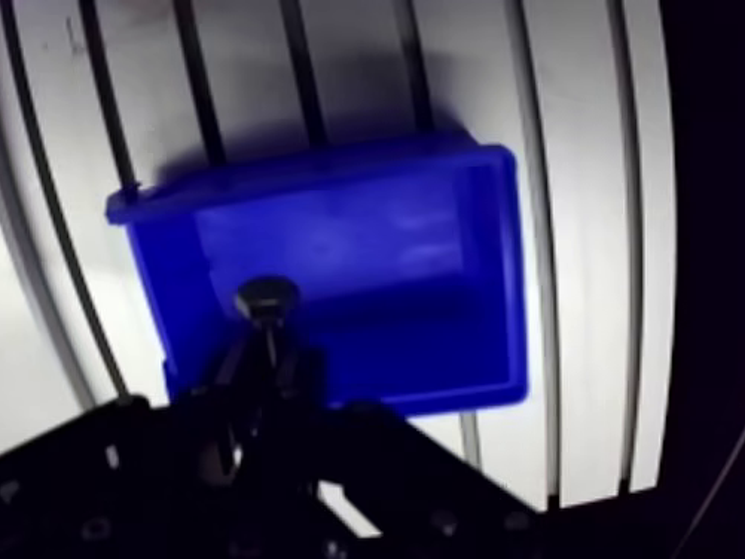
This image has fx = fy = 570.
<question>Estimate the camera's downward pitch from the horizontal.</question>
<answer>68°.</answer>
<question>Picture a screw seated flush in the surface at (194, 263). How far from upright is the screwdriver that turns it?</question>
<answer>64°.</answer>
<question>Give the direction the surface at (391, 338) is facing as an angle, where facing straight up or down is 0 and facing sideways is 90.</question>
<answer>85°.</answer>
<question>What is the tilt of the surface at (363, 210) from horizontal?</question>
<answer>3°.</answer>
